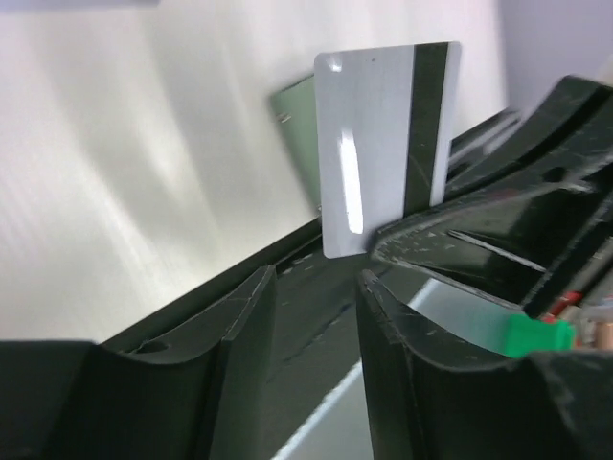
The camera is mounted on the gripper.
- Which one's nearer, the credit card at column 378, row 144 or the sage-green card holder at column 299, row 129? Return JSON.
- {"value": "credit card"}
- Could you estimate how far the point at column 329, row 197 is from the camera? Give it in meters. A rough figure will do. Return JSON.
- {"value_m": 0.15}
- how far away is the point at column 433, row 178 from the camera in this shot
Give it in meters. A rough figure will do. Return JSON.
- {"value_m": 0.16}
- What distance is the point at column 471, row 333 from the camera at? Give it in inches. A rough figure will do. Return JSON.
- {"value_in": 21}
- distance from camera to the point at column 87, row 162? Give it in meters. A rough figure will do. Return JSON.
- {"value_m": 0.18}
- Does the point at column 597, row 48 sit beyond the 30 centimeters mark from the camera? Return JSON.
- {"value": true}
